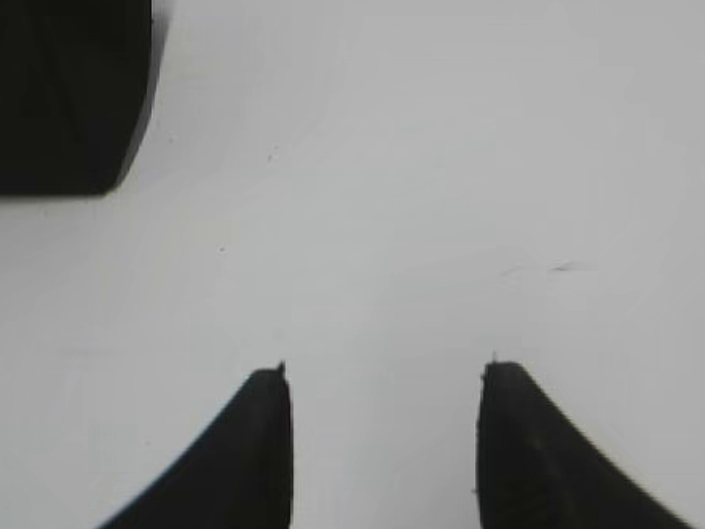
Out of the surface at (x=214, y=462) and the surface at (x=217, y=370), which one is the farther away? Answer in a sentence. The surface at (x=217, y=370) is further.
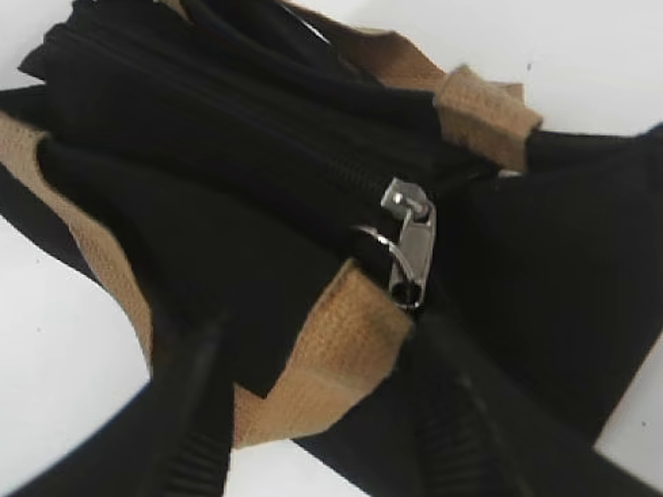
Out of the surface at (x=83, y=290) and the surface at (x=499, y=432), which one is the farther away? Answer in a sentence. The surface at (x=83, y=290) is further.
